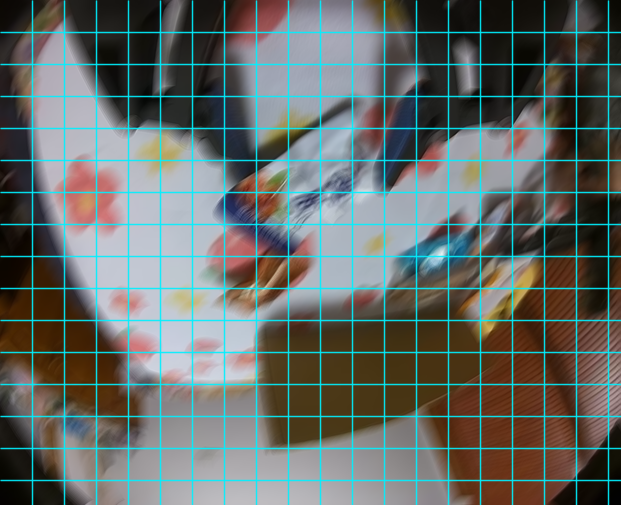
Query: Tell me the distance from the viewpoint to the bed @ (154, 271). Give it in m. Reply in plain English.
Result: In this image, the depth of the bed @ (154, 271) is roughly 0.151 m.
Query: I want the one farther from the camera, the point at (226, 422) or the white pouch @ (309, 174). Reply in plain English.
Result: Of the point at (226, 422) and the white pouch @ (309, 174), the camera is farther from the point at (226, 422).
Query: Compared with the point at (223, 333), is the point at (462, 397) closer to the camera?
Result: no
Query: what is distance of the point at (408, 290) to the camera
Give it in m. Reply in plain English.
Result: The z-distance from the camera to the point at (408, 290) is 0.203 m.
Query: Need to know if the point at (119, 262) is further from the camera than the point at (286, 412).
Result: no
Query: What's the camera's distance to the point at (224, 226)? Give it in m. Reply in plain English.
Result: The distance from the camera to the point at (224, 226) is 0.143 m.
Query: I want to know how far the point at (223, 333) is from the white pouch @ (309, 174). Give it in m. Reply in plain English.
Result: In the real scene, the point at (223, 333) and the white pouch @ (309, 174) are separated by 0.196 m, point to point.
